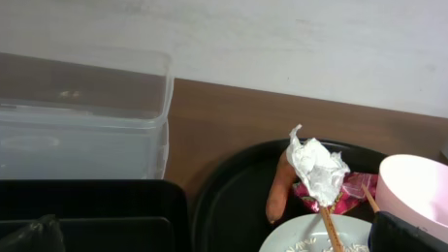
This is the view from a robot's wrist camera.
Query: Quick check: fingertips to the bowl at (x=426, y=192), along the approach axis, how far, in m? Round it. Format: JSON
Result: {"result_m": 0.23}
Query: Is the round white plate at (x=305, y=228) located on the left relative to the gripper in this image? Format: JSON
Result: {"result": false}
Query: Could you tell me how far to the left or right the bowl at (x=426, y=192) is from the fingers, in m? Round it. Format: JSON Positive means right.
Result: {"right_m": 0.25}
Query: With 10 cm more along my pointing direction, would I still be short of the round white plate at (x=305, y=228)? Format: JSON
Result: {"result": true}
